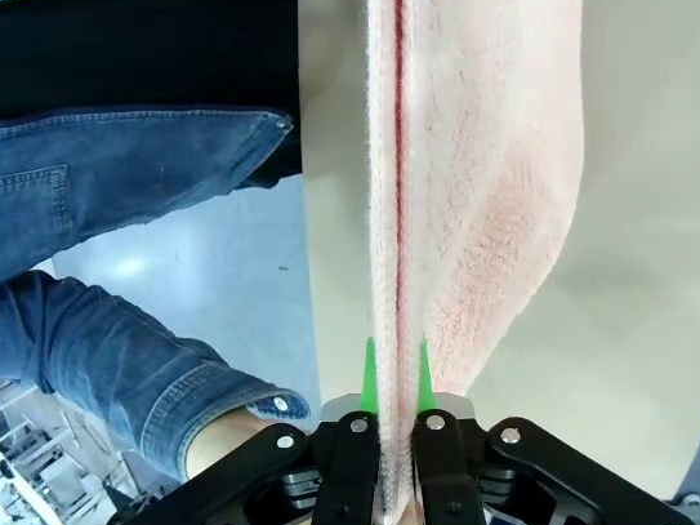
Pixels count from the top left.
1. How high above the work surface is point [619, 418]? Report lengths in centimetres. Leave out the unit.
0.0
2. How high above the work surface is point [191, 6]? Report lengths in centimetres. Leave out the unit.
19.1
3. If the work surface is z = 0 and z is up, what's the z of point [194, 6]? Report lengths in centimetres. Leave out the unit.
18.8
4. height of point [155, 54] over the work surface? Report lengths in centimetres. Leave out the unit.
23.4
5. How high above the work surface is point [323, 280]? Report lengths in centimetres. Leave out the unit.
0.0
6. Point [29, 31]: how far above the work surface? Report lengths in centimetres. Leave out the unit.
36.0
